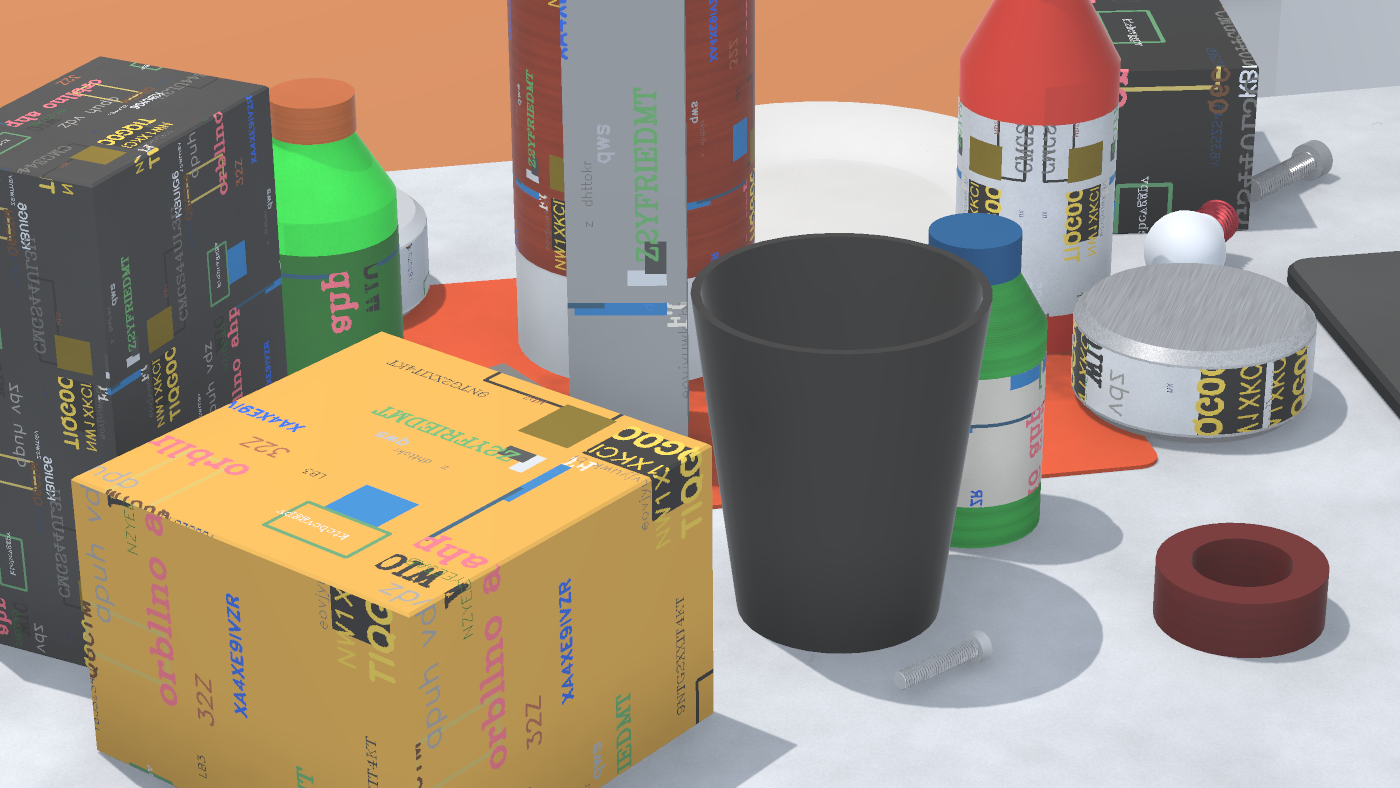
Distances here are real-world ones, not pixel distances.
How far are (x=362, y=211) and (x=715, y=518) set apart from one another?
159 mm

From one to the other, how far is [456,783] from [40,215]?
8.21 inches

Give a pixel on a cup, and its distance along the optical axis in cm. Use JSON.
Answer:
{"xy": [840, 428], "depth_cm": 100.5}

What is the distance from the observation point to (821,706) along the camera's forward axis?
1.021 metres

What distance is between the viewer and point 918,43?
5.927ft

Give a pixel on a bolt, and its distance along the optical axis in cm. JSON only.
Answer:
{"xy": [1293, 169], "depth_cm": 138.4}

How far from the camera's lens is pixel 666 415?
1.158 metres

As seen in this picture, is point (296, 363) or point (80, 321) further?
point (296, 363)

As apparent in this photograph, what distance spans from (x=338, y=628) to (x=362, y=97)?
875mm

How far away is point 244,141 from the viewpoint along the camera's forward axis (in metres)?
1.034

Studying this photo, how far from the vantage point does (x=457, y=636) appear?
0.907 metres

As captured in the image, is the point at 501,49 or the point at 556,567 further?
the point at 501,49

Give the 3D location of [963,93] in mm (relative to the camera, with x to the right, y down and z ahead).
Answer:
(95, -108, 1225)

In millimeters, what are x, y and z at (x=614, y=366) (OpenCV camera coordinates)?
(-29, -9, 1150)

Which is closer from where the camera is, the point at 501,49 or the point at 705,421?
the point at 705,421

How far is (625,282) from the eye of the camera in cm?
113.7

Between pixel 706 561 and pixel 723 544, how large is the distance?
12.4 cm

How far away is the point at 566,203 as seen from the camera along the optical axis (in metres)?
1.125

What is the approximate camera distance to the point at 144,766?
0.988 m
